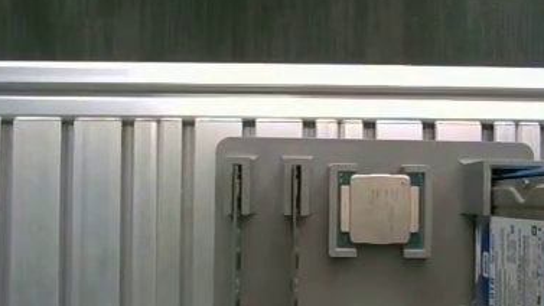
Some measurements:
how wide would u say the square silver processor near (380,204) is
Use meters. Number only. 0.048
Checking: how far is the square silver processor near (380,204) from my camera right now? Use meters. Number only. 0.356
